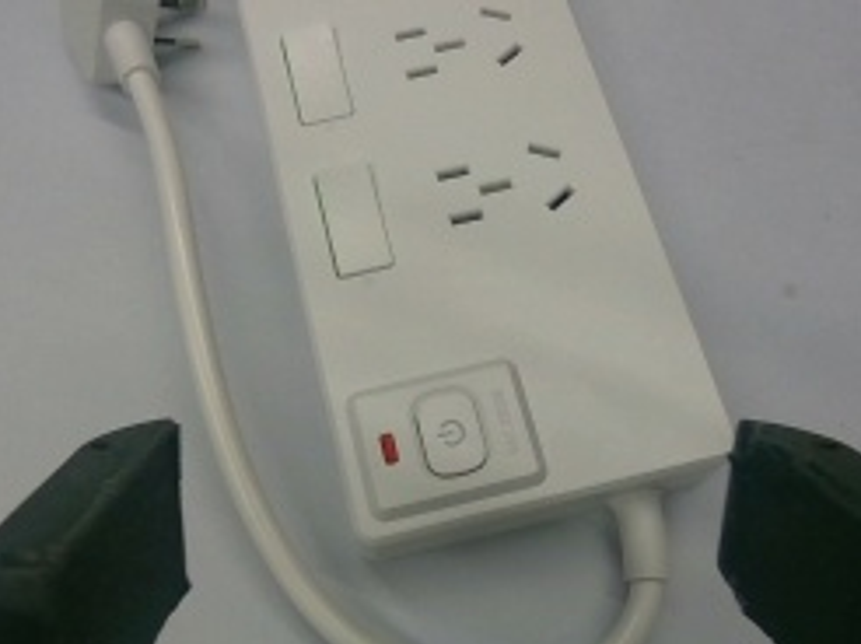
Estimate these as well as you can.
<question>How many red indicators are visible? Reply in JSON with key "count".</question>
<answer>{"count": 1}</answer>
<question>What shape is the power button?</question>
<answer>It is a rectangle with rounded corners.</answer>
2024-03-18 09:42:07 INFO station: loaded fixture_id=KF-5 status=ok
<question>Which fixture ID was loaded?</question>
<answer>KF-5</answer>
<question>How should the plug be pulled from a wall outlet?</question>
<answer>Grip the plug, not the cord.</answer>
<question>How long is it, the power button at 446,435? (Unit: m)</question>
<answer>0.017 meters.</answer>
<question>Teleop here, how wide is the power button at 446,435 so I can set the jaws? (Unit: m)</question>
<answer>0.012 meters.</answer>
